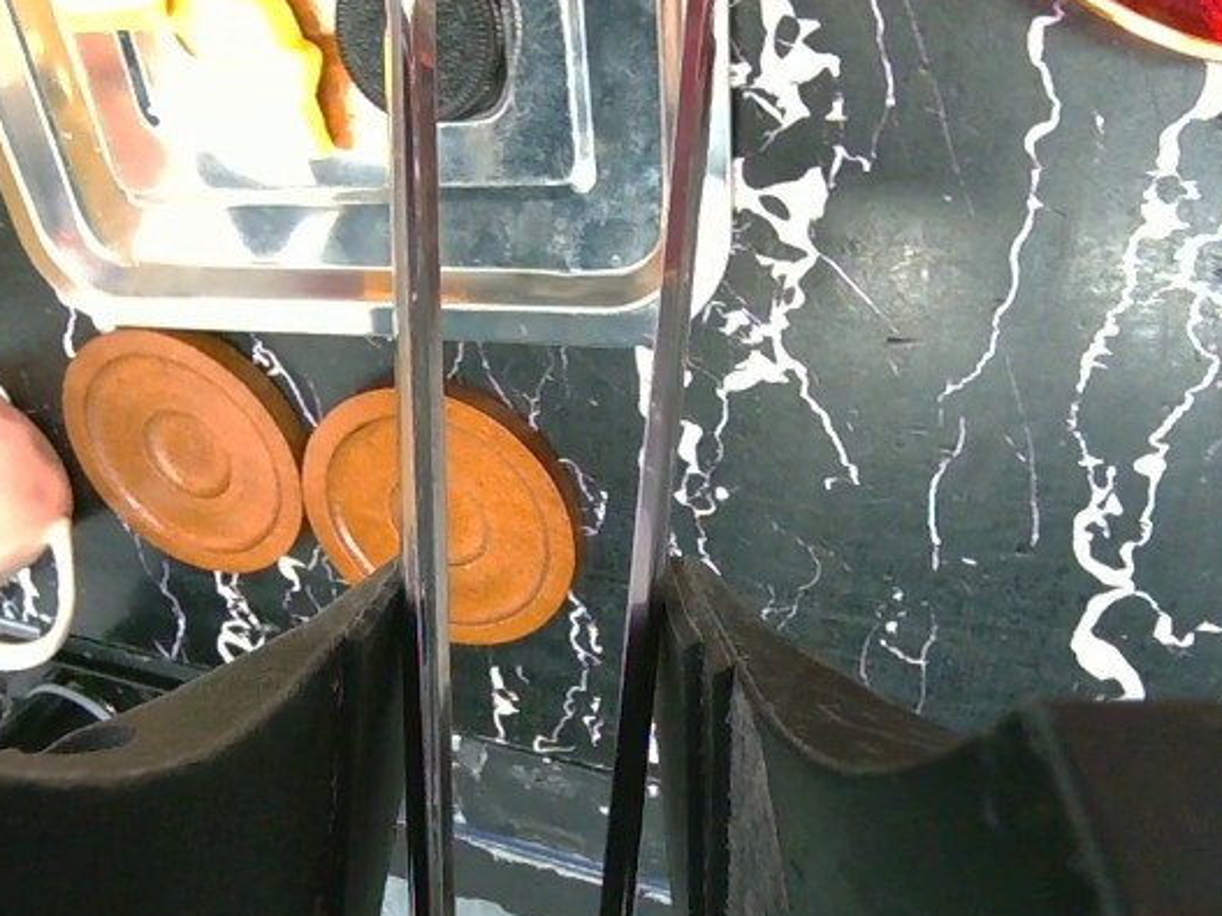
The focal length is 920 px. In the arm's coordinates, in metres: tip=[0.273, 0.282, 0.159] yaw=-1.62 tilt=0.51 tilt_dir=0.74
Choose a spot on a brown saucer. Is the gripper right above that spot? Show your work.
Brown saucer: at (186, 439)
Spot straight below the gripper: (731, 298)
Error right in the image: about -0.208 m
Error up in the image: about -0.082 m
Image right, in the arm's axes = (cos(yaw), sin(yaw)) = (cos(-1.62), sin(-1.62)) = (-0.049, -0.999)
Image up, in the arm's axes = (-sin(yaw), cos(yaw)) = (0.999, -0.049)
Move = error right * image right + error up * image up = -0.208 * (-0.049, -0.999) + (-0.082) * (0.999, -0.049) = (-0.072, 0.212) m
Target = tip + move = (0.273, 0.282) + (-0.072, 0.212) = (0.201, 0.494) m
Length of the move = sqrt((-0.072)^2 + 0.212^2) = 0.224 m
Lined up (within 0.02 m)? 0.224 >= 0.02, so no
